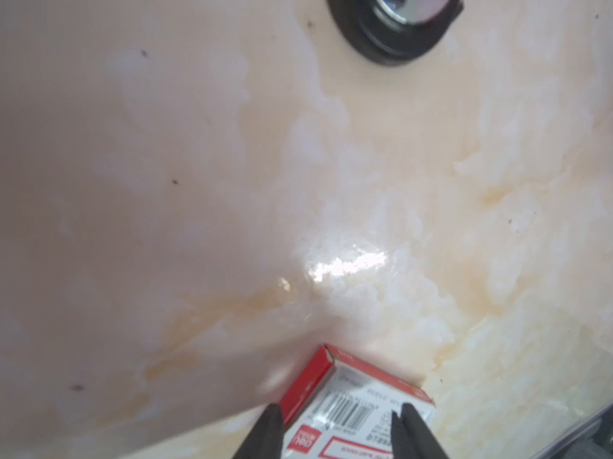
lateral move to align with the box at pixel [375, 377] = 15 mm to the right
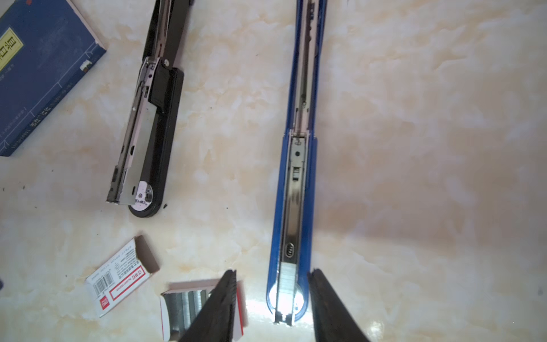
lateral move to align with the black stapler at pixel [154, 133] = 119 mm to the left
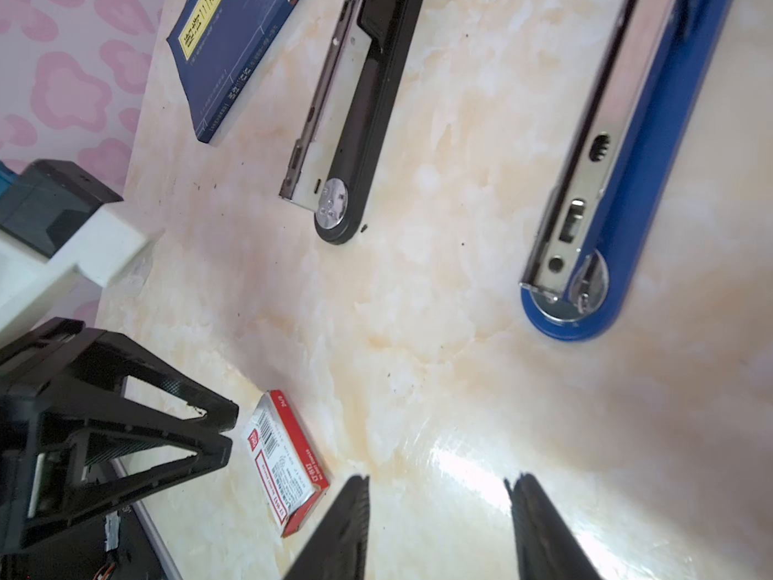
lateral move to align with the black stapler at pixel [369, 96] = 36 mm to the left
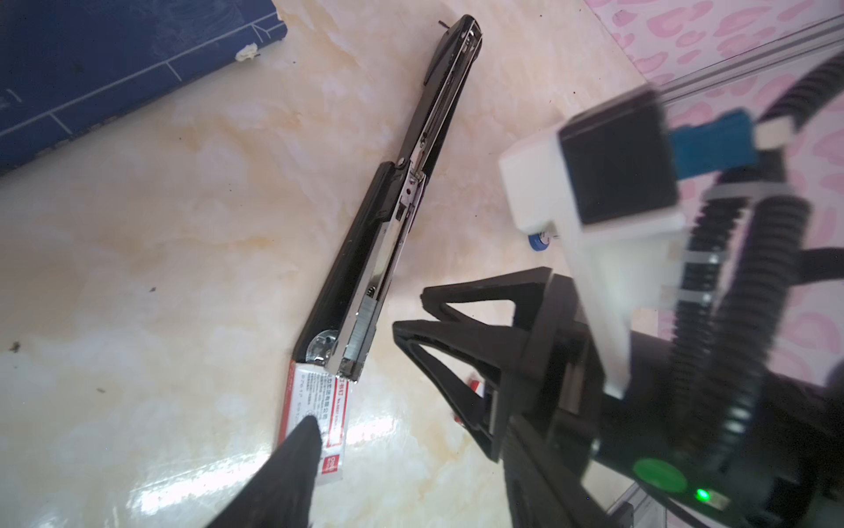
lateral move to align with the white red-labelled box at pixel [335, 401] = 49 mm to the left
